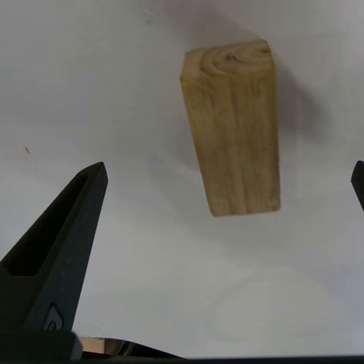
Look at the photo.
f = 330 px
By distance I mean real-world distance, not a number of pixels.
Say how far pixel x=152, y=95 is from pixel x=68, y=308.
Answer: 3 inches
How far is pixel x=206, y=208 located from the arched block at x=231, y=131?
Answer: 3 inches
What's the depth of the arched block at x=231, y=131 in this frame?
Answer: 4 inches
Which is closer to where the photo was taken from, pixel x=152, y=95 or pixel x=223, y=333?
Answer: Pixel x=152, y=95
